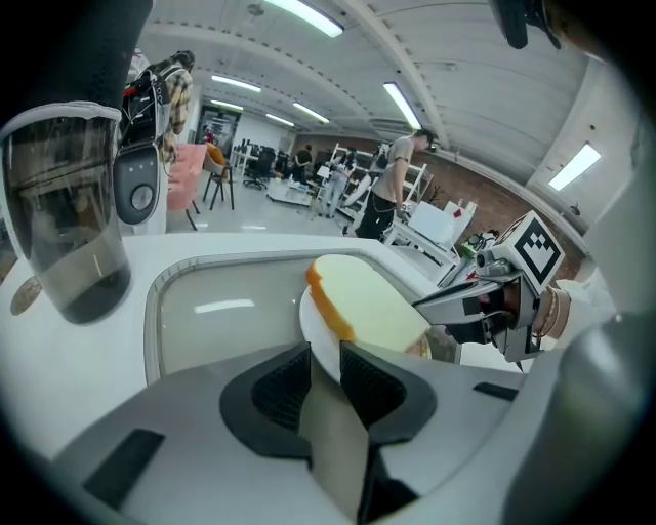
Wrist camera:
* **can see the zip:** No.
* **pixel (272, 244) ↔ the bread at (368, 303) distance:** 0.165 metres.
